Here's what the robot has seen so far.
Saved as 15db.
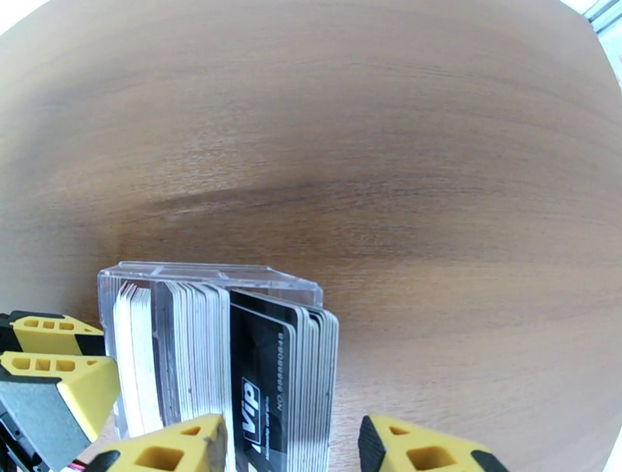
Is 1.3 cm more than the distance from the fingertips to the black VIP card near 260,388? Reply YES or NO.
NO.
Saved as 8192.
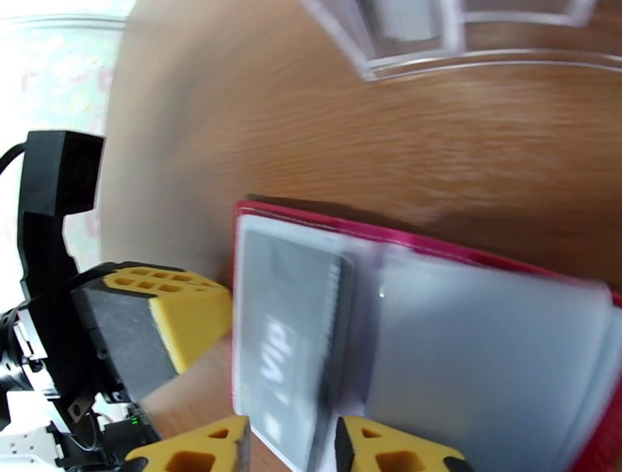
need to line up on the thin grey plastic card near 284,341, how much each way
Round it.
Left by 1 cm, up by 0 cm.
